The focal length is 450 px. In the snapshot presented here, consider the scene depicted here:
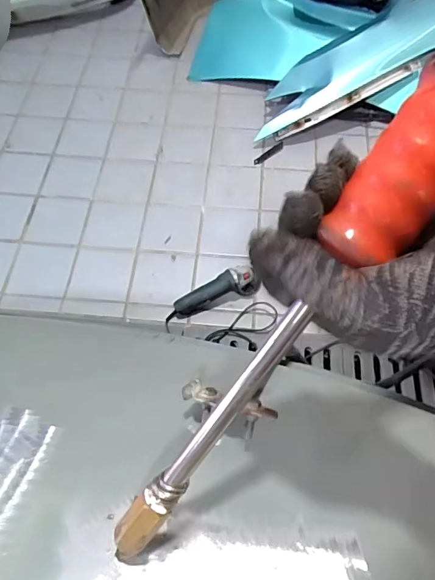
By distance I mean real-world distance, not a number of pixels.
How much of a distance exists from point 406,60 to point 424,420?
1673 mm

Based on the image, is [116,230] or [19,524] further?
[116,230]

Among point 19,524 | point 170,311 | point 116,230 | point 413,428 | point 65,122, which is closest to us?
point 19,524

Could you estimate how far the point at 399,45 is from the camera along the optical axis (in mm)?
1661

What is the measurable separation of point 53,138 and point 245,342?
3.729 ft

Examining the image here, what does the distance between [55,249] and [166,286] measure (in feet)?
1.31

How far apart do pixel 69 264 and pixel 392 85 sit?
1384 millimetres

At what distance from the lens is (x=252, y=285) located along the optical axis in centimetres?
142.7

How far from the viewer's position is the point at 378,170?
228 mm

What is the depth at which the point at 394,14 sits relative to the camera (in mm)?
1685

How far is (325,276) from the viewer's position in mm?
226

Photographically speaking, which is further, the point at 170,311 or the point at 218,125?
the point at 218,125

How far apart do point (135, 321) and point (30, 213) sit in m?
0.57

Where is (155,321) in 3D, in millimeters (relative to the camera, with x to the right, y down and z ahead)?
(-199, 103, 1435)

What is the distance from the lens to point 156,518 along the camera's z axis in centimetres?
29.1

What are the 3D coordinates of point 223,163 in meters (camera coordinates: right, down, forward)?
(0.022, -0.475, 1.673)

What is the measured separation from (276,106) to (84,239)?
0.95 meters

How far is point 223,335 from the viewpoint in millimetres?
1392

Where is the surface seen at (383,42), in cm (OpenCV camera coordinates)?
(61.9, -92.3, 166.0)

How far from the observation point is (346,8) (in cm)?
180.2

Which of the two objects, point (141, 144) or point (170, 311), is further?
point (141, 144)

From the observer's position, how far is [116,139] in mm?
1783

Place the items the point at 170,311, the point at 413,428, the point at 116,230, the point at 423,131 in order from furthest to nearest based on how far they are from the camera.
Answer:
the point at 116,230
the point at 170,311
the point at 413,428
the point at 423,131
